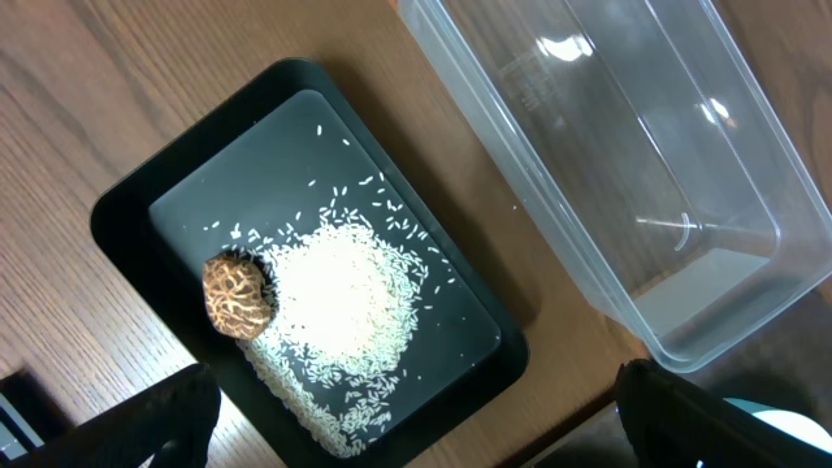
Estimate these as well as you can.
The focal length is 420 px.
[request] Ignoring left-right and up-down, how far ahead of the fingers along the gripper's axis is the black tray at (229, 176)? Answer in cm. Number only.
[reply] 22.9
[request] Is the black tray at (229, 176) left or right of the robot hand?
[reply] left
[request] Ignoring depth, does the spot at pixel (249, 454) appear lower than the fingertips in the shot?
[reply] yes
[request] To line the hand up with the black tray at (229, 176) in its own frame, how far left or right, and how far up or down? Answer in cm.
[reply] 14.1 left, 2.6 down
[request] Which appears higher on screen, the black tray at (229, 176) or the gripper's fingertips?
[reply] the black tray at (229, 176)
